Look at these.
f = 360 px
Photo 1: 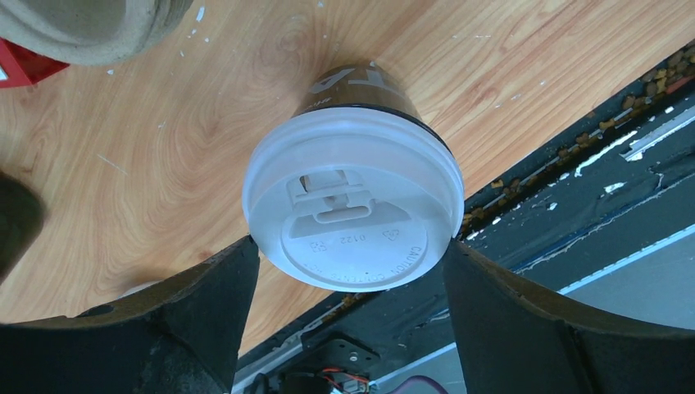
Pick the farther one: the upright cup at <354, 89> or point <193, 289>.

the upright cup at <354, 89>

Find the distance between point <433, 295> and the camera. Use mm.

344 mm

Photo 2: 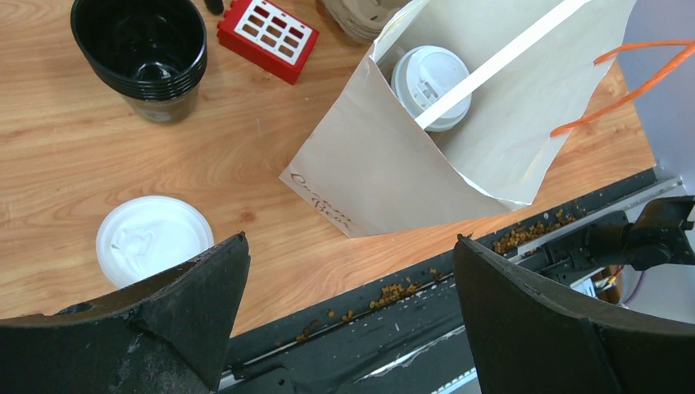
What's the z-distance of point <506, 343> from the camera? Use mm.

98 mm

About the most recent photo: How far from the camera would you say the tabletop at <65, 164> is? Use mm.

334 mm

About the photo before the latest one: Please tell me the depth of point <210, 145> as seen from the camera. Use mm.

243 mm

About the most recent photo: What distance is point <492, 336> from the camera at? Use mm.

107 mm

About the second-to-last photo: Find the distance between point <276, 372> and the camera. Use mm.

437 mm

